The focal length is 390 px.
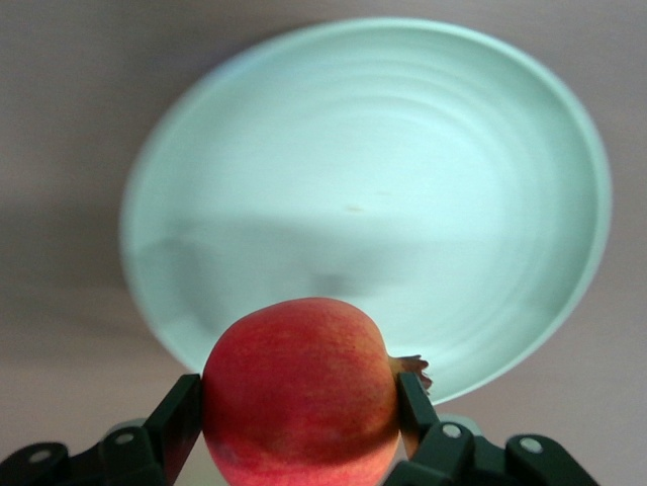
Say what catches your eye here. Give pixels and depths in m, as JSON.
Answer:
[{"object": "pomegranate", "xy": [300, 394], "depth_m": 0.124}, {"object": "green plate", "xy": [405, 151], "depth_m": 0.173}]

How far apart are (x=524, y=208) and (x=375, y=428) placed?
127 mm

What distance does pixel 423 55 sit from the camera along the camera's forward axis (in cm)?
14.7

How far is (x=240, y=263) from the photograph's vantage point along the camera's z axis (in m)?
0.199

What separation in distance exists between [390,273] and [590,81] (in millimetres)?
124

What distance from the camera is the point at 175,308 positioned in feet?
0.659

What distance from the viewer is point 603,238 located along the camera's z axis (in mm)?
212

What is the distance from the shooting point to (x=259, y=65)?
0.144 m

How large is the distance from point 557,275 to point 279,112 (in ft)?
0.529

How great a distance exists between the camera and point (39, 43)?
0.148 meters

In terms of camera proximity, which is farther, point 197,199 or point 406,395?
point 197,199

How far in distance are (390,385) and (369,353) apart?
1.3 cm

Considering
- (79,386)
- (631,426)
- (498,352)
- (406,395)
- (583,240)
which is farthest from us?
(631,426)

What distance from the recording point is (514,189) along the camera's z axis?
0.602ft

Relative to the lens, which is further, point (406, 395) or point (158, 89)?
point (158, 89)

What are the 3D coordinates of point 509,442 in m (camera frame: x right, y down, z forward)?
(0.050, 0.054, 0.105)

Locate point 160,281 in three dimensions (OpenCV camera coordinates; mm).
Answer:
(-81, 18, 191)

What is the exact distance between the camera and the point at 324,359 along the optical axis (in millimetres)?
130
